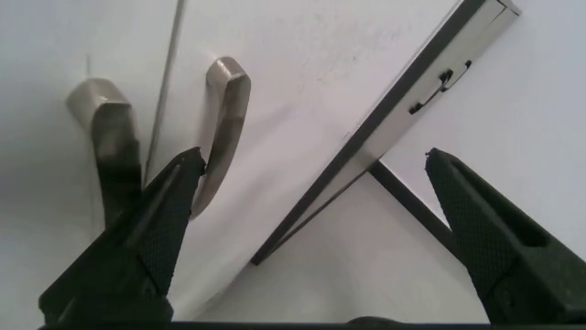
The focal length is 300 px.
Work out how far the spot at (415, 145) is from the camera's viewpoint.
approximately 1017mm
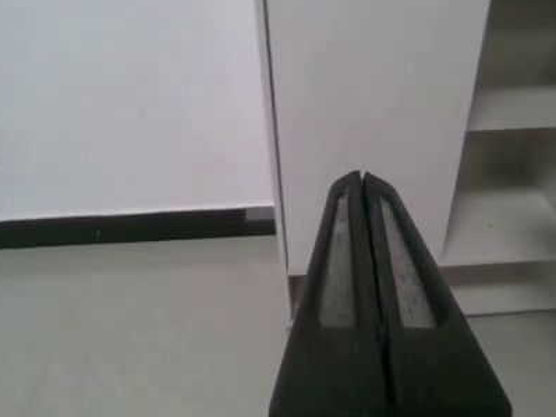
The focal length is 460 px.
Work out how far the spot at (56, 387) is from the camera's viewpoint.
approximately 671mm
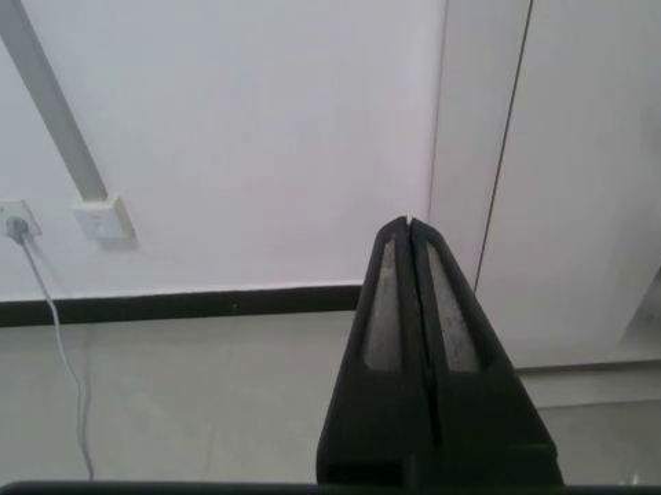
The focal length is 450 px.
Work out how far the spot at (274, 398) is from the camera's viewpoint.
approximately 726mm
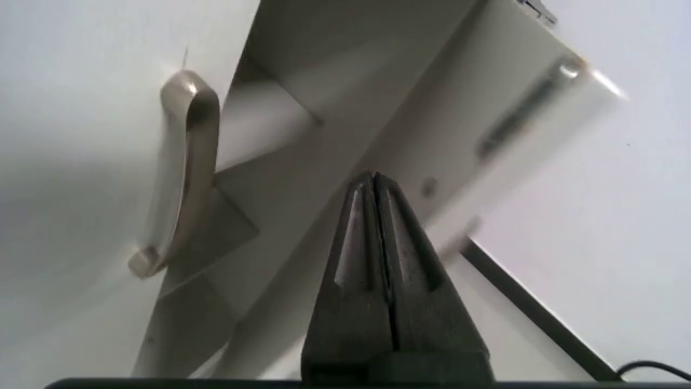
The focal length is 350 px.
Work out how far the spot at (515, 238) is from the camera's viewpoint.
approximately 1015mm
